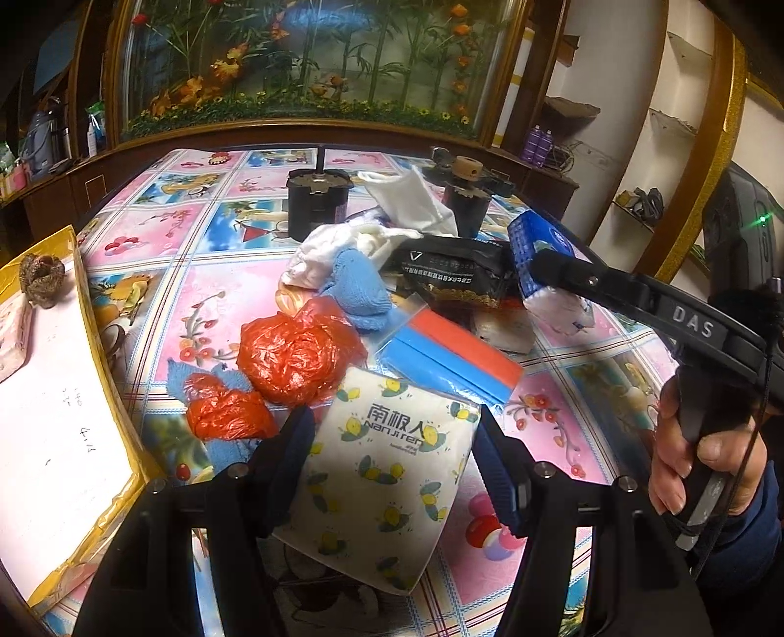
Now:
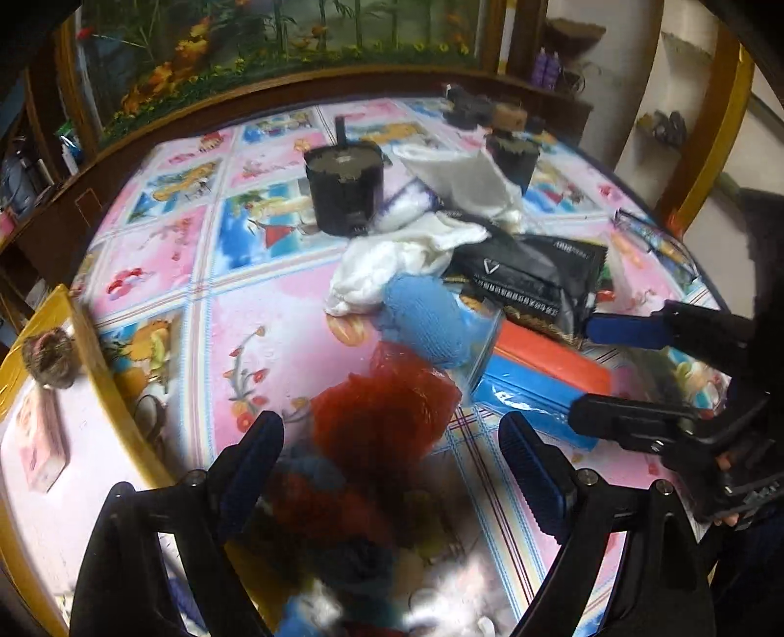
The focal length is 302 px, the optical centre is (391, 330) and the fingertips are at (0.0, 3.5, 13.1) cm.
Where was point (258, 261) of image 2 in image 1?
[234, 249]
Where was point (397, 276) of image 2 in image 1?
[342, 249]
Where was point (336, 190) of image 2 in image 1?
[306, 202]
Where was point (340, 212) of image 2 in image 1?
[306, 220]
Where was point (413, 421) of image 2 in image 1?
[318, 353]
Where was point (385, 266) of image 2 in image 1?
[332, 241]
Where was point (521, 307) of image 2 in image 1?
[440, 283]
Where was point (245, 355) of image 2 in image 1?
[203, 308]
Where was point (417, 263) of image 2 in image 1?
[365, 251]
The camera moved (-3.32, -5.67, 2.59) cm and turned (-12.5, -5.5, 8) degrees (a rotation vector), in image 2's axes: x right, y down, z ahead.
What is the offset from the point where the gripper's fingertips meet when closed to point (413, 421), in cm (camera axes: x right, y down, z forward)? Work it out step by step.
Match in image 1: (318, 353)
Lens distortion: small
With the camera's turn undone = (318, 353) rotated by (12.5, 5.5, -8) degrees = (347, 295)
Disparity in y = 295 - 421 = -126 px
Pixels from centre = 295 - 330 = -35 px
Depth = (focal length × move down - pixels from centre × move ahead) / disparity = (302 × (-5.67) - (-35) × 2.59) / (-126) = (-1712.34 - (-90.65)) / (-126) = -1621.69 / (-126) = 12.9 cm
Right of the camera = (x - centre x) × depth / focal length = (413 - 391) × 12.9 / 302 = 0.9 cm
Down from the camera = (y - centre y) × depth / focal length = (421 - 330) × 12.9 / 302 = 3.9 cm
From the fingertips = (right, down, depth) - fingertips = (0.9, 3.9, 12.9) - (0.0, 3.5, 13.1) = (0.9, 0.4, -0.2) cm
Between the fingers? yes
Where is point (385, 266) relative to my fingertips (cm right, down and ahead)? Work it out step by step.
Match in image 1: (332, 241)
Lens distortion: small
With the camera's turn undone = (332, 241) rotated by (12.5, 5.5, -8) degrees = (340, 174)
Disparity in y = 174 - 266 = -92 px
Pixels from centre = 174 - 330 = -156 px
Depth = (focal length × move down - pixels from centre × move ahead) / disparity = (302 × (-5.67) - (-156) × 2.59) / (-92) = (-1712.34 - (-404.04)) / (-92) = -1308.3 / (-92) = 14.2 cm
Right of the camera = (x - centre x) × depth / focal length = (385 - 391) × 14.2 / 302 = -0.3 cm
Down from the camera = (y - centre y) × depth / focal length = (266 - 330) × 14.2 / 302 = -3.0 cm
From the fingertips = (right, down, depth) - fingertips = (-0.3, -3.0, 14.2) - (0.0, 3.5, 13.1) = (-0.3, -6.5, 1.1) cm
Between the fingers? no
